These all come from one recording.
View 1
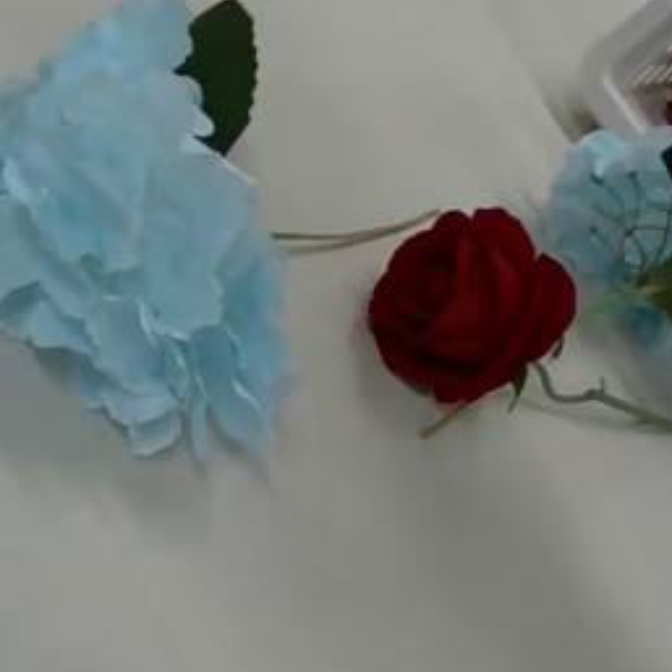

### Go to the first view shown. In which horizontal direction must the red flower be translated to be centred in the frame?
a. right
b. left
b

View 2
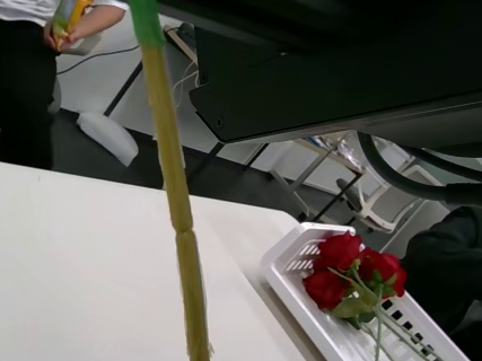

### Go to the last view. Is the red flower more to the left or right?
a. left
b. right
b

